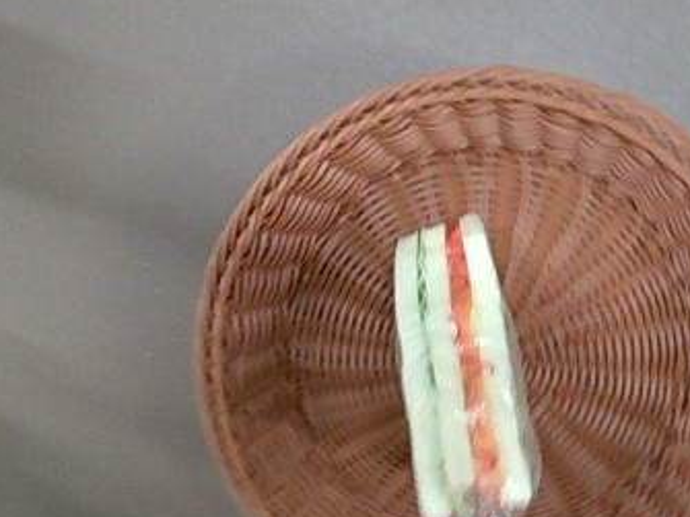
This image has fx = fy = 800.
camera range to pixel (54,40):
46 centimeters.
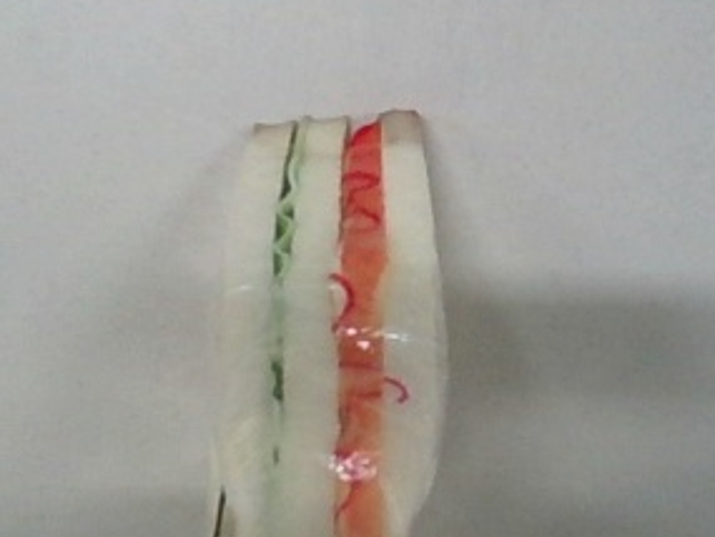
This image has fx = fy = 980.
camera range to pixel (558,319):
27 centimeters.
